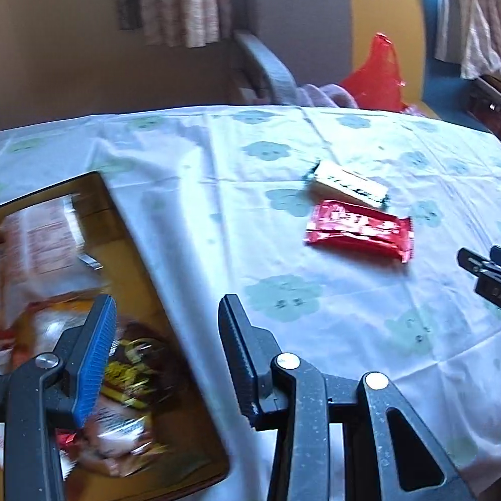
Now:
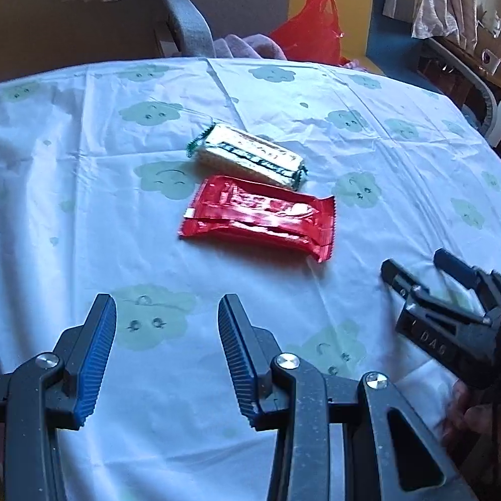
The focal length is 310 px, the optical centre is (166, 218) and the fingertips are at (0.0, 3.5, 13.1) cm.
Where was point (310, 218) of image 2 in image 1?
[395, 231]
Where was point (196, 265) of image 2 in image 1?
[319, 263]
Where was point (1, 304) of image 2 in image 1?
[170, 286]
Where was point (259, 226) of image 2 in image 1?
[362, 235]
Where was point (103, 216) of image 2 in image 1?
[246, 226]
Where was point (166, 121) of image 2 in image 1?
[280, 158]
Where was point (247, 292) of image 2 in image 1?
[356, 283]
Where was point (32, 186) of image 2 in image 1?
[184, 200]
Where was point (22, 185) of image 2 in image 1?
[175, 198]
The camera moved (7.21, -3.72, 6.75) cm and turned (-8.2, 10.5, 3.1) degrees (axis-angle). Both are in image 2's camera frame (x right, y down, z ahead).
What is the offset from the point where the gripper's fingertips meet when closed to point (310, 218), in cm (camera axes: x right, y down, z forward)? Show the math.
Same point in image 1: (395, 231)
Lens distortion: large, but it has little effect on this depth
With the camera's turn undone = (395, 231) rotated by (8.2, -10.5, -3.1) degrees = (317, 178)
Disparity in y = 178 - 218 = -40 px
Pixels from centre = 178 - 218 = -40 px
Depth = (focal length * move down - pixels from centre * move ahead) / disparity = (310 * (-3.72) - (-40) * 6.75) / (-40) = (-1153.2 - (-270)) / (-40) = -883.2 / (-40) = 22.1 cm
Right of the camera ≈ 11.2 cm
Down from the camera ≈ 0.0 cm
From the fingertips = (right, down, depth) - fingertips = (11.2, 0.0, 22.1) - (0.0, 3.5, 13.1) = (11.2, -3.5, 9.0) cm
Between the fingers? no
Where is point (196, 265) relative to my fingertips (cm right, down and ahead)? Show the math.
Same point in image 1: (319, 263)
Lens distortion: too large to triangulate
Depth by eye ≈ 21.5 cm
Right of the camera = (x - centre x) * depth / focal length = (196 - 166) * 21.5 / 310 = 2.1 cm
Down from the camera = (y - centre y) * depth / focal length = (265 - 218) * 21.5 / 310 = 3.3 cm
From the fingertips = (right, down, depth) - fingertips = (2.1, 3.3, 21.5) - (0.0, 3.5, 13.1) = (2.1, -0.2, 8.4) cm
Between the fingers? no
